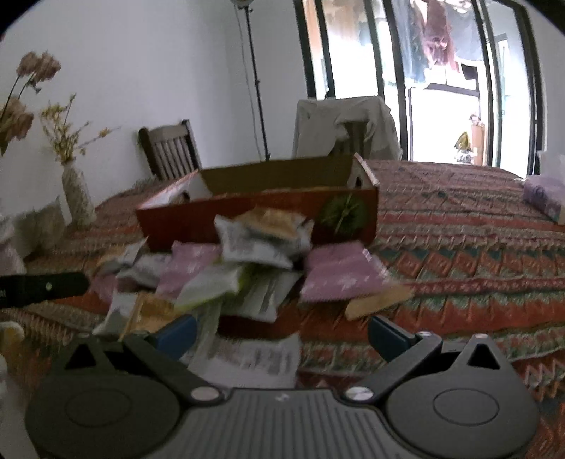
distance camera pixel (248,69)
[A] 151 cm
[B] 228 cm
[C] 519 cm
[D] 344 cm
Answer: A
In this picture, how far from the camera is pixel (397,277)?
[A] 24 cm
[B] 45 cm
Answer: A
Say the depth of pixel (156,276).
[A] 27 cm
[B] 53 cm
Answer: A
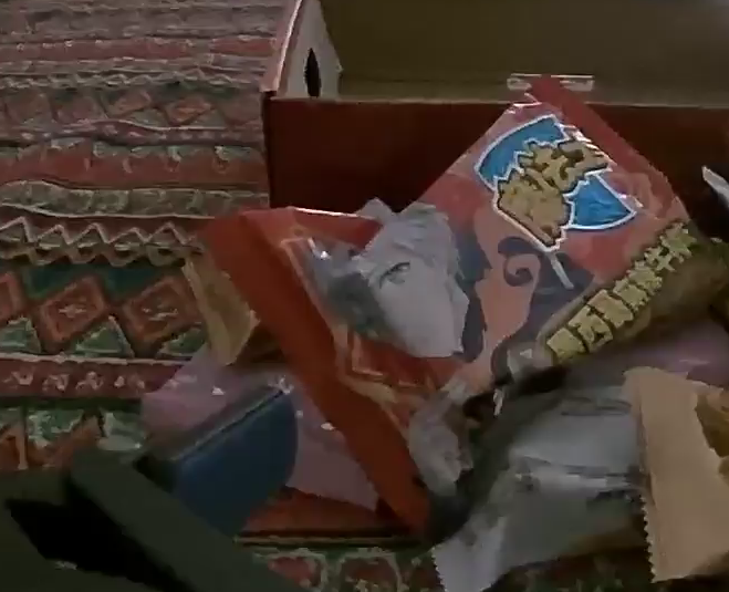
distance camera pixel (697,313)
[A] 45 cm
[B] 25 cm
[C] 14 cm
[D] 81 cm
Answer: B
In this picture, how far from the camera is pixel (395,290)?
[A] 13 cm
[B] 21 cm
Answer: B
Say the depth of pixel (193,591).
[A] 7 cm
[B] 13 cm
Answer: A
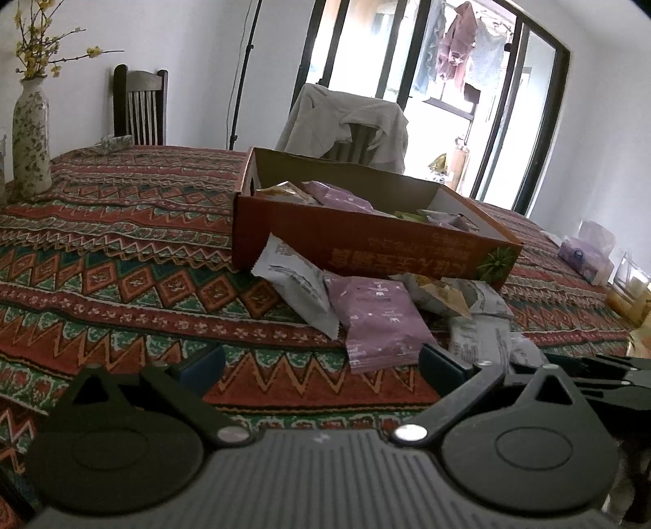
distance camera pixel (200,265)
[A] 15 cm
[B] 26 cm
Answer: B
In this picture, how far from the camera is pixel (175,72)?
[A] 106 cm
[B] 207 cm
Answer: A
Say the depth of pixel (280,43).
[A] 247 cm
[B] 151 cm
Answer: B
